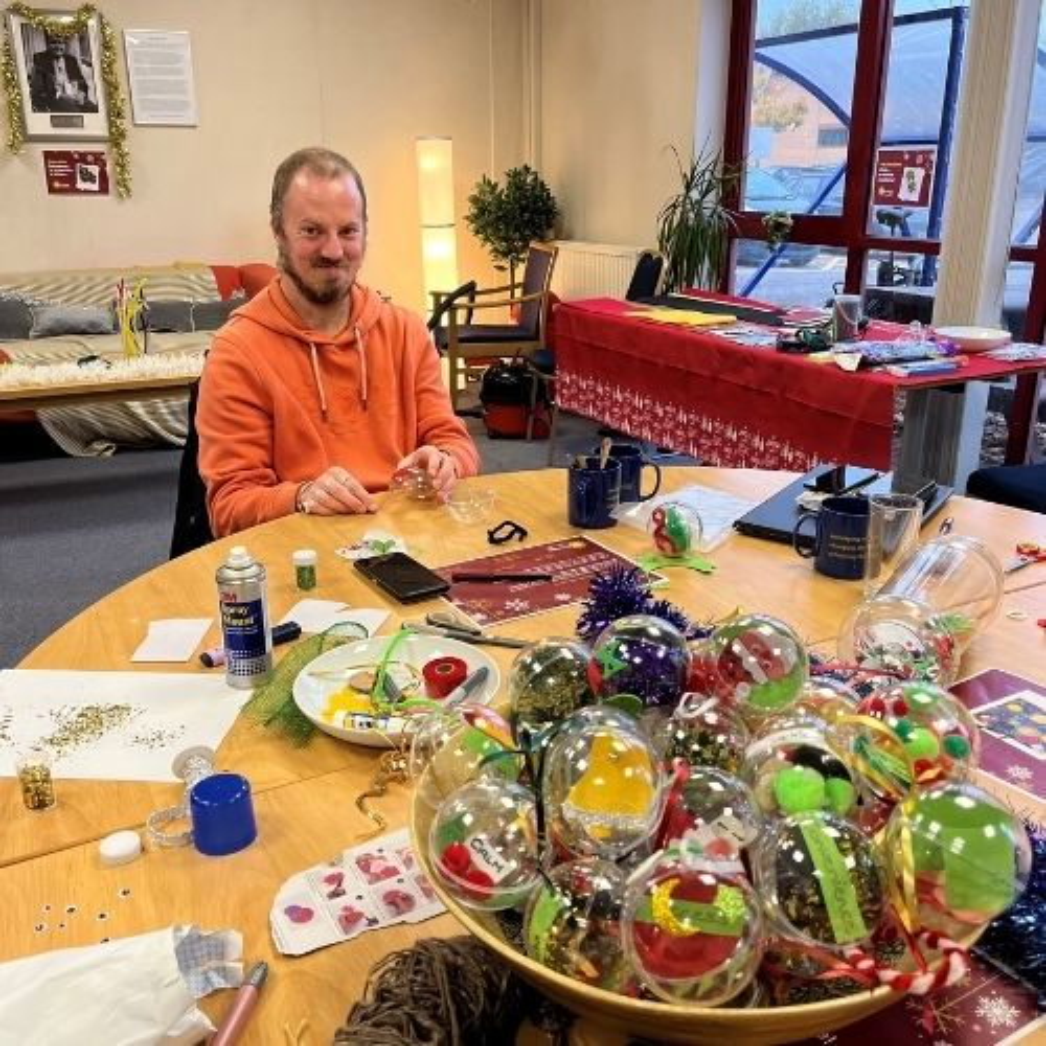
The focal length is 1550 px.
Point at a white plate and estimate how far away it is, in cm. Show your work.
Pixel: (400, 674)
Opposite edges: (296, 701), (488, 655)
Size in the image = sqrt((488 - 296)^2 + (701 - 655)^2) = 197 px
True size: about 21.3 cm
Distance from the camera = focal length * true size / size in the image = 1550 * 21.3 / 197 = 167.6 cm
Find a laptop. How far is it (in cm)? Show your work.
Pixel: (833, 482)
Opposite edges: (735, 521), (950, 488)
Size in the image = sqrt((950 - 735)^2 + (521 - 488)^2) = 218 px
True size: about 30.1 cm
Distance from the camera = focal length * true size / size in the image = 1550 * 30.1 / 218 = 214.0 cm
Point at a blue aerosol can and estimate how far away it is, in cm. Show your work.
Pixel: (243, 620)
Opposite edges: (237, 544), (249, 687)
Size in the image = sqrt((249 - 237)^2 + (687 - 544)^2) = 144 px
True size: about 15.2 cm
Distance from the camera = focal length * true size / size in the image = 1550 * 15.2 / 144 = 163.6 cm
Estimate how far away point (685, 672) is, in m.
1.37
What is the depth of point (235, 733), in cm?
159.1
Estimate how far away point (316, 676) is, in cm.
164.5
